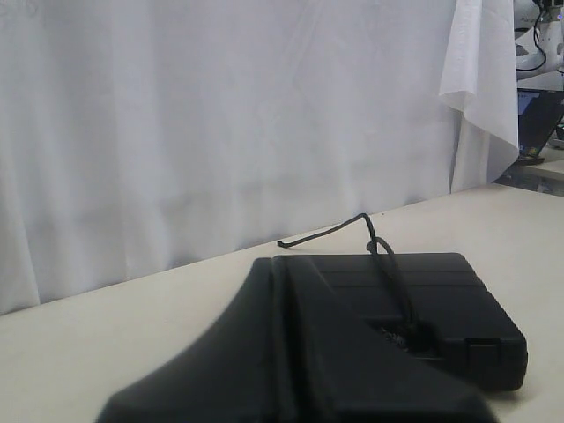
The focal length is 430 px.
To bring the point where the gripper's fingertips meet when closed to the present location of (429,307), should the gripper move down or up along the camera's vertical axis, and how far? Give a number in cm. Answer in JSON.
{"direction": "down", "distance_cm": 9.7}

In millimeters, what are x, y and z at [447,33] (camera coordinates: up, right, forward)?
(361, 381, 1000)

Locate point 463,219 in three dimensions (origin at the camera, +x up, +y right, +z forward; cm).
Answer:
(-6.3, 40.8, 97.3)

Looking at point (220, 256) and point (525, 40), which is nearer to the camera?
point (220, 256)

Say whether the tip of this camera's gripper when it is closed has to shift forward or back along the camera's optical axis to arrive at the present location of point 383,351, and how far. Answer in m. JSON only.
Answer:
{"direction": "back", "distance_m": 0.050}

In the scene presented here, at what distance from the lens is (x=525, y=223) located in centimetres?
94.1

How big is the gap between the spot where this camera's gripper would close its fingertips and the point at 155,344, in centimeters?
46.9

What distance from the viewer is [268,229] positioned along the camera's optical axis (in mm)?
843

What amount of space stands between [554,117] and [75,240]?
1371 millimetres

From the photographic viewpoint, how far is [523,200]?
111.4 centimetres

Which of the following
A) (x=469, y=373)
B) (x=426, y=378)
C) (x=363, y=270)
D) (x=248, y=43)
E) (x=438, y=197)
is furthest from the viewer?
(x=438, y=197)

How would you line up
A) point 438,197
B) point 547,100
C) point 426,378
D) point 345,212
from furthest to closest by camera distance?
point 547,100, point 438,197, point 345,212, point 426,378

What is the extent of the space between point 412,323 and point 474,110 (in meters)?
0.751

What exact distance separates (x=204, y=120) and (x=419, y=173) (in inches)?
22.92

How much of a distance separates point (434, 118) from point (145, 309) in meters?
0.782

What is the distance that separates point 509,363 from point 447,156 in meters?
0.756

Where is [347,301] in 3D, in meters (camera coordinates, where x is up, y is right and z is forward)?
(-0.129, 0.079, 0.508)

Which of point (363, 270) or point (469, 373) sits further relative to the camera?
point (363, 270)

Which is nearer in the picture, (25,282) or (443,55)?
(25,282)

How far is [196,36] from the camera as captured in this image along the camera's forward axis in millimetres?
677

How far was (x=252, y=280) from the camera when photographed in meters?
0.100

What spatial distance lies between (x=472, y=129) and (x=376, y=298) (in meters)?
0.760

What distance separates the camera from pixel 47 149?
0.600m

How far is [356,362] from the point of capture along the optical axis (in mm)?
65

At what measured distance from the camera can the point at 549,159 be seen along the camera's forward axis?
1.375 meters

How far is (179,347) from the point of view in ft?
1.730

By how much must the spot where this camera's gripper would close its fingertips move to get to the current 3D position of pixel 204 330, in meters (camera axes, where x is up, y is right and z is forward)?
(-0.147, -0.100, 0.443)
